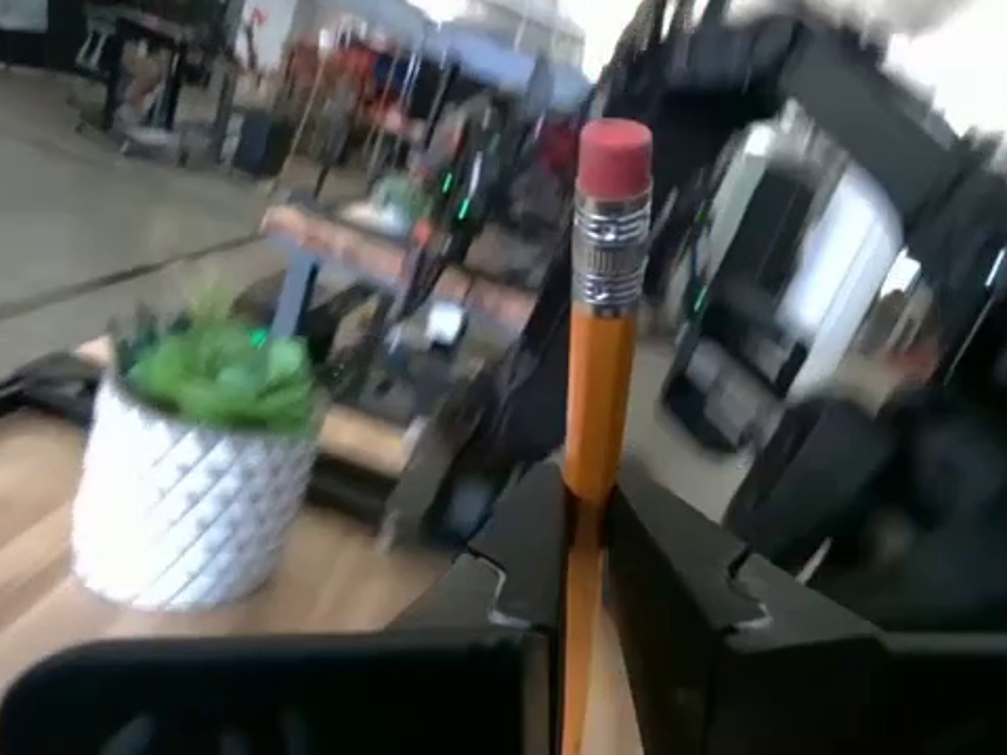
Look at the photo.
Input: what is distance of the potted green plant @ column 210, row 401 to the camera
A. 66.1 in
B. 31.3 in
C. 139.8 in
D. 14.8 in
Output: D
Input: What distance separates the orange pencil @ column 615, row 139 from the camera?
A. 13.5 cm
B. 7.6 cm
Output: B
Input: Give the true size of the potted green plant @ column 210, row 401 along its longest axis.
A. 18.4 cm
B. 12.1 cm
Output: A
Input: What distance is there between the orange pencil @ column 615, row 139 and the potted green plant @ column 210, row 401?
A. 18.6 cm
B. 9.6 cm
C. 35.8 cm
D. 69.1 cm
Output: C
